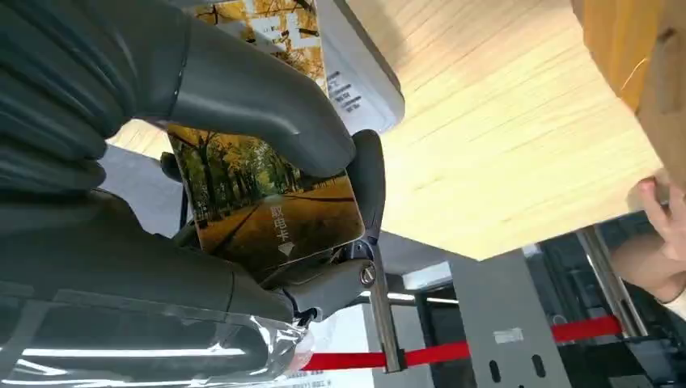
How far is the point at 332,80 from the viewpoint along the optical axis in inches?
5.23

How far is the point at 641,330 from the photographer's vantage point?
39.14 inches

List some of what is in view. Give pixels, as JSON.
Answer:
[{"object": "white sensor box", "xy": [361, 83]}, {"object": "wooden table", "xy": [501, 145]}, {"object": "card", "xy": [268, 212]}]
